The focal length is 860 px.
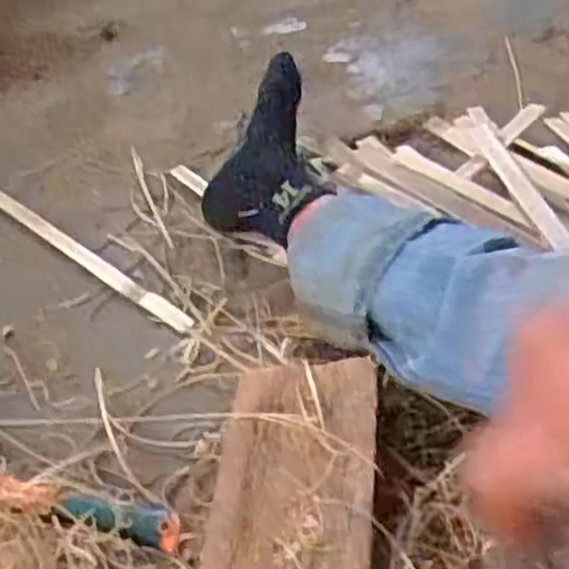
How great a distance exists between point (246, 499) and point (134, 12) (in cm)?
89.6

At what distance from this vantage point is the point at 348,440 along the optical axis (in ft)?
2.035

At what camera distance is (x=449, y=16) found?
1275 mm

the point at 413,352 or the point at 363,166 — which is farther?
the point at 363,166

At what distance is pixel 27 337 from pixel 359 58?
62.9cm

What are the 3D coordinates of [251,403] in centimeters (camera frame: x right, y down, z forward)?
(-2.5, 9.1, 66.0)

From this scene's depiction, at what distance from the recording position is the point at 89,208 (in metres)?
0.942

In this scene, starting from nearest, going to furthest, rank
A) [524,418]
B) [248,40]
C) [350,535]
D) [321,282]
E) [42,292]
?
[524,418] < [350,535] < [321,282] < [42,292] < [248,40]

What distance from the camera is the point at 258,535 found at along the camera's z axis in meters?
0.580

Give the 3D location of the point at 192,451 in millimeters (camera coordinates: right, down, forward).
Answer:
(-74, 135, 695)

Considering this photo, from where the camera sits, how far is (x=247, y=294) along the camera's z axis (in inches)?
32.01

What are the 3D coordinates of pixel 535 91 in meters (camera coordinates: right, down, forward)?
(0.297, -0.228, 1.015)

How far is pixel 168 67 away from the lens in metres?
1.260

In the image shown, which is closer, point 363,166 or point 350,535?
point 350,535

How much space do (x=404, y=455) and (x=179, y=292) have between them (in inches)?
11.35

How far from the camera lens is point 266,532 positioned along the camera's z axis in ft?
1.903

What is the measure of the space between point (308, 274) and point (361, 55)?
544 millimetres

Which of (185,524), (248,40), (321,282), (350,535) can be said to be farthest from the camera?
(248,40)

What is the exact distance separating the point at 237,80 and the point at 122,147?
0.254 metres

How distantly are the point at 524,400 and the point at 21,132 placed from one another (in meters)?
0.972

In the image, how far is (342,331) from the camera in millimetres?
704

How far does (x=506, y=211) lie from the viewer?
83.6 centimetres
